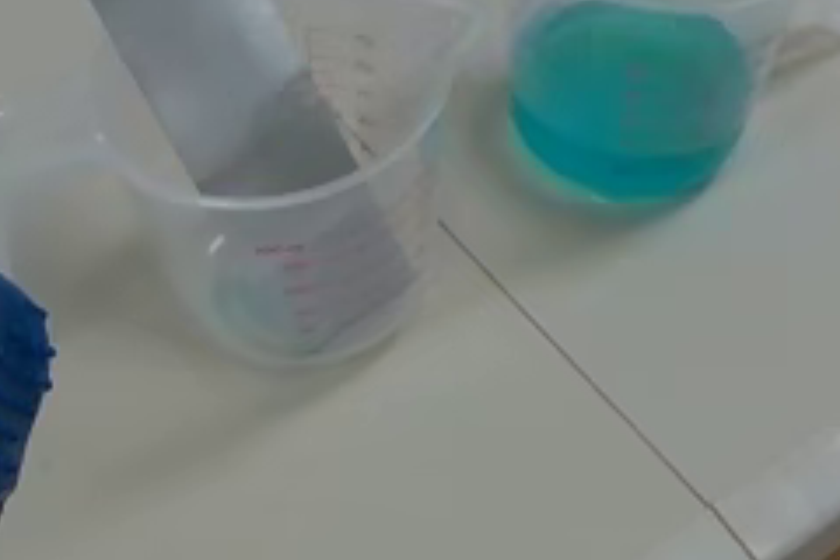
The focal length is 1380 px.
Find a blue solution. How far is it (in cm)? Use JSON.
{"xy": [635, 92], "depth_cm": 40.4}
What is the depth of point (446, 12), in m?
0.483
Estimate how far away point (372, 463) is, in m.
0.375
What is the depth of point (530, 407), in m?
0.387
